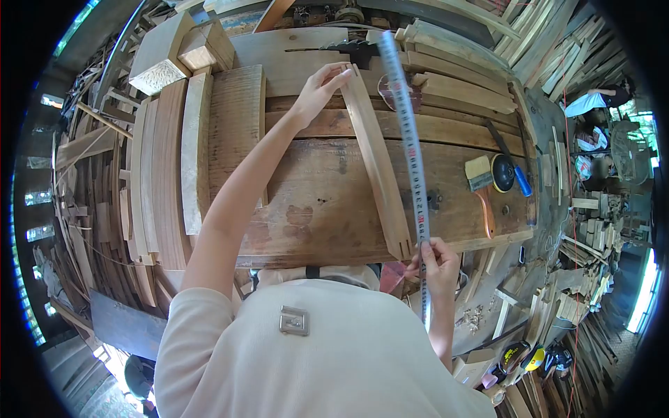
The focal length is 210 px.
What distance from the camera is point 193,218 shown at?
28.0 centimetres

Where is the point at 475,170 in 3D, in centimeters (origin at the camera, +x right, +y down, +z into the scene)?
(29.5, -9.8, 38.5)

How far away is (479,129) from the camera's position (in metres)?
0.39

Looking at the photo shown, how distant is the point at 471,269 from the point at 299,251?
1431mm

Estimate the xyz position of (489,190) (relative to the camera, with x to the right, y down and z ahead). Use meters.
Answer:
(0.341, -0.058, 0.395)

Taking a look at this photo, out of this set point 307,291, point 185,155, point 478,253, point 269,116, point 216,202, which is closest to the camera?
point 307,291

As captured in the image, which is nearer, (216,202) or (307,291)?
(307,291)

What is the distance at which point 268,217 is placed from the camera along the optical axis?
0.37 m

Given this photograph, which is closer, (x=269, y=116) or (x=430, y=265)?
(x=430, y=265)

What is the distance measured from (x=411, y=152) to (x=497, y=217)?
0.32 meters

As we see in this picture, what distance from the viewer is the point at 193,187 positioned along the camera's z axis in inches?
10.89

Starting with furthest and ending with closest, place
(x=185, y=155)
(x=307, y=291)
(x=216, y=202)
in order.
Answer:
(x=185, y=155) > (x=216, y=202) > (x=307, y=291)

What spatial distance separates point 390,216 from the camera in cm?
32.9

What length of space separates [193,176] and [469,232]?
1.787ft

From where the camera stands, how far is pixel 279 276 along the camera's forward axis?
0.37 metres

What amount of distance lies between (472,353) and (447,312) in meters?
0.77

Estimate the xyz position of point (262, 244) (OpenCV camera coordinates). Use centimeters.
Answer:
(-13.9, 5.2, 37.3)

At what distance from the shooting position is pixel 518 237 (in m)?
0.44

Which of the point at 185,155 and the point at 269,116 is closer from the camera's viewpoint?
the point at 185,155

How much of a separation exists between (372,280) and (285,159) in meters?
0.29

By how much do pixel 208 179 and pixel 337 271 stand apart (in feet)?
0.91

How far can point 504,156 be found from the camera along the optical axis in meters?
0.40

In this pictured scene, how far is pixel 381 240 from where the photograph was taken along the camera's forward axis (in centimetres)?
39.3
